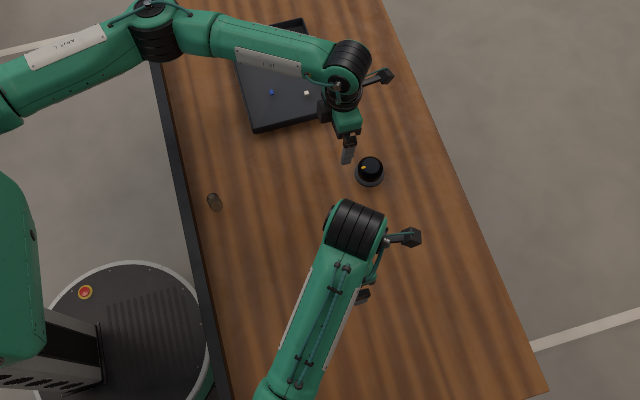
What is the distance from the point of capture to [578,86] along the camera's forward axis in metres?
2.33

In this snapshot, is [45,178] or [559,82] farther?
[559,82]

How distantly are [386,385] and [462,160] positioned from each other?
1.37 m

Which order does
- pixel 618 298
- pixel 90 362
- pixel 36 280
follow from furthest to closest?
pixel 618 298 > pixel 90 362 > pixel 36 280

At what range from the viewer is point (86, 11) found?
2.50m

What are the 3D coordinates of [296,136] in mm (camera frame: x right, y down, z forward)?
(-55, -149, 1220)

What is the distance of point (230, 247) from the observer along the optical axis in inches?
44.11

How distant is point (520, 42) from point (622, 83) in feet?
1.58

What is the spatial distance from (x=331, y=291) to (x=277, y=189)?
1.666 feet

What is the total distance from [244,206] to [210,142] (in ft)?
0.60

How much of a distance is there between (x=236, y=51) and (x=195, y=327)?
1047 mm

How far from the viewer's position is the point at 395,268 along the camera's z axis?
1.10m

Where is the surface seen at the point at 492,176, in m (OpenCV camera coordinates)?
(0.718, -0.098, 2.164)

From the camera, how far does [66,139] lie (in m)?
2.24

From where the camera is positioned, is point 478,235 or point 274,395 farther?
point 478,235

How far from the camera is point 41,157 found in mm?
2211

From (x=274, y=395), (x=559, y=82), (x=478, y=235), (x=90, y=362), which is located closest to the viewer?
(x=274, y=395)

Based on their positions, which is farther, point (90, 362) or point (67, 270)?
point (67, 270)

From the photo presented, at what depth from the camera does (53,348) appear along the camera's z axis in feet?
4.42

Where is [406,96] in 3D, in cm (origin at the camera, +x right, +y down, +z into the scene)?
(20.9, -25.1, 125.9)

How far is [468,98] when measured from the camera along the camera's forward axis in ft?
7.56

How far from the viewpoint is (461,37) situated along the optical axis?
2430mm

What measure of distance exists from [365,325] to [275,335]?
0.602 feet
